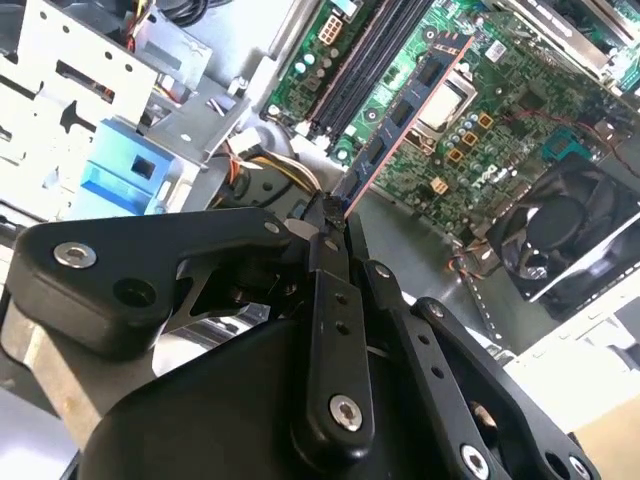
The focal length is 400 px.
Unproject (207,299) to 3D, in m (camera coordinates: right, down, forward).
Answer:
(-0.029, 0.016, 0.102)

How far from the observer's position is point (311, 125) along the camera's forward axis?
0.334 metres

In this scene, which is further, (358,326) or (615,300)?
(615,300)

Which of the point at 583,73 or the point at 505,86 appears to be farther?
the point at 505,86

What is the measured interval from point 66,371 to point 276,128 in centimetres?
32.5

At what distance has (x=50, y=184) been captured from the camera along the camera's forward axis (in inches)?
8.94

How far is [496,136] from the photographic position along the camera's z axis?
1.145ft

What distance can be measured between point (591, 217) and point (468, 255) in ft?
0.403

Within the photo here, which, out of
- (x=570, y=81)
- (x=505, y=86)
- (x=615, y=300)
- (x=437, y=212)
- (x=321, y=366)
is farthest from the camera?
(x=437, y=212)

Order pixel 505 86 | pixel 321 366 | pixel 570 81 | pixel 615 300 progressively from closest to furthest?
pixel 321 366 → pixel 615 300 → pixel 570 81 → pixel 505 86

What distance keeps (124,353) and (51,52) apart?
19.1 centimetres

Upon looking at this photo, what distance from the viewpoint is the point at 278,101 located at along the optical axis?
0.340 m

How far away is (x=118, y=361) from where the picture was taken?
6.7 centimetres

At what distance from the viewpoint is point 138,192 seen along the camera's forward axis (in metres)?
0.221

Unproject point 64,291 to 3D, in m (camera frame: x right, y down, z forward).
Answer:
(-0.041, 0.008, 0.063)

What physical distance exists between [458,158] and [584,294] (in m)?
0.155

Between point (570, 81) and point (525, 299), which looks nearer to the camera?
point (525, 299)

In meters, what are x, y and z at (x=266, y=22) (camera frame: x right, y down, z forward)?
(-0.043, -0.178, 0.323)

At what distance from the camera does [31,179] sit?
0.730 feet

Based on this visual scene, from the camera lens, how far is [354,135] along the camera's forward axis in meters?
0.353

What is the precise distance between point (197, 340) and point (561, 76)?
0.330 m

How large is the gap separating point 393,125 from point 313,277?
0.083 meters

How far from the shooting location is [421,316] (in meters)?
0.110
